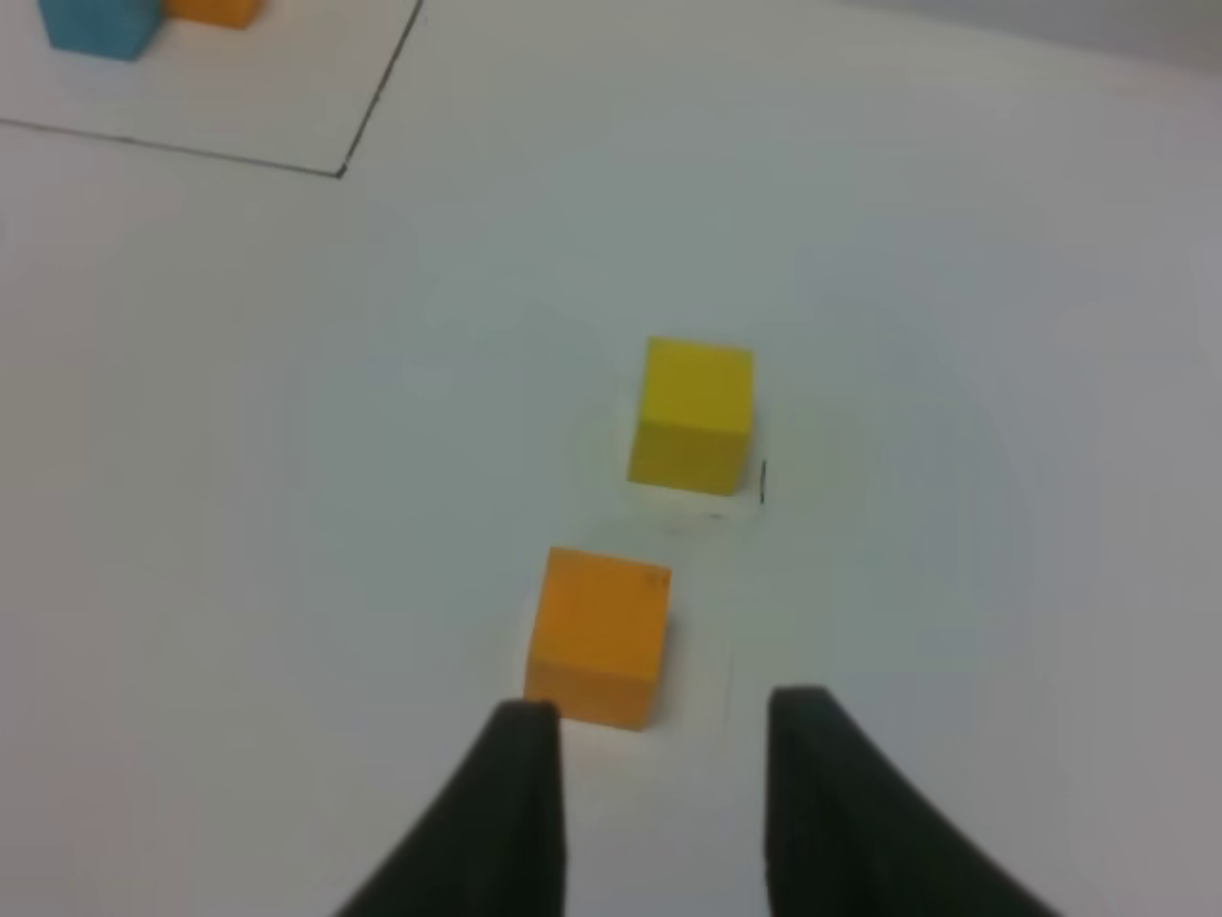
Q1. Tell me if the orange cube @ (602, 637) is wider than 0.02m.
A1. Yes.

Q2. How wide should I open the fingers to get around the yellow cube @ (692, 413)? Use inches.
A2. About 1.6in.

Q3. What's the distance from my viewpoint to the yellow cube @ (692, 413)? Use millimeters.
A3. About 411mm.

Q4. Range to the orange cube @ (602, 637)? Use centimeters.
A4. About 35.4cm.

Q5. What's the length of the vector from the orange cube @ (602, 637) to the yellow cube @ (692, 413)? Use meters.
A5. About 0.096m.

